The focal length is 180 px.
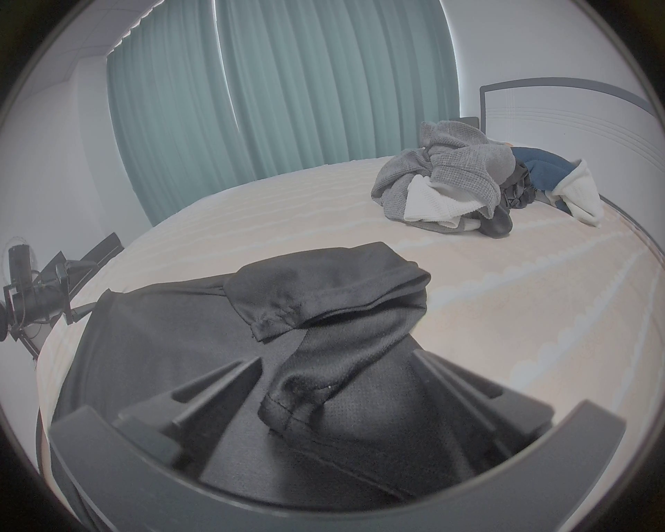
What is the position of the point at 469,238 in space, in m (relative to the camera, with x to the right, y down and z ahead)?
(0.164, -0.033, 0.181)

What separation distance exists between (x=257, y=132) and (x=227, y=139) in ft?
0.900

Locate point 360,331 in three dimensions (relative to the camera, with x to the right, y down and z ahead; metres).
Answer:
(0.018, 0.041, 0.108)

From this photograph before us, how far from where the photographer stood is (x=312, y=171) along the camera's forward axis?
830mm

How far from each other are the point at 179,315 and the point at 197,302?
0.98 inches

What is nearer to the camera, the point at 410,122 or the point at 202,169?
the point at 410,122

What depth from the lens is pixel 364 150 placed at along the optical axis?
3.905ft

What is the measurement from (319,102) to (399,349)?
4.882ft

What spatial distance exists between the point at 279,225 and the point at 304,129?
1220mm

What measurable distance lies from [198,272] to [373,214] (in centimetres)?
27.8

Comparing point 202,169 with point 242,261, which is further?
point 202,169

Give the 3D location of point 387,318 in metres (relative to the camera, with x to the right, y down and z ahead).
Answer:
(0.036, 0.034, 0.111)

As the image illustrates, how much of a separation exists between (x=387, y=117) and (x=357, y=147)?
31.9cm

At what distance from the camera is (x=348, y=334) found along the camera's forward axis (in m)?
0.108

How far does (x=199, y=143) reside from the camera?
1136 mm

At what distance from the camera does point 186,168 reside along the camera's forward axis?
1264 millimetres

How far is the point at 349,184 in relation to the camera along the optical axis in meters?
0.463

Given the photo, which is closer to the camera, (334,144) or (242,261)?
(242,261)

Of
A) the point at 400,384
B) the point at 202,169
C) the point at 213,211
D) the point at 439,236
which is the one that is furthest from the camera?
the point at 202,169

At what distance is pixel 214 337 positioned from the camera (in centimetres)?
12.4

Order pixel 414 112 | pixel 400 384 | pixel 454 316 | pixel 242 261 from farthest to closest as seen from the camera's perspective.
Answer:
pixel 414 112 → pixel 242 261 → pixel 454 316 → pixel 400 384

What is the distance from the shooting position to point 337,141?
3.773 feet

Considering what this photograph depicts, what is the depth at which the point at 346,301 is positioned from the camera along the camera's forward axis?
0.370 ft
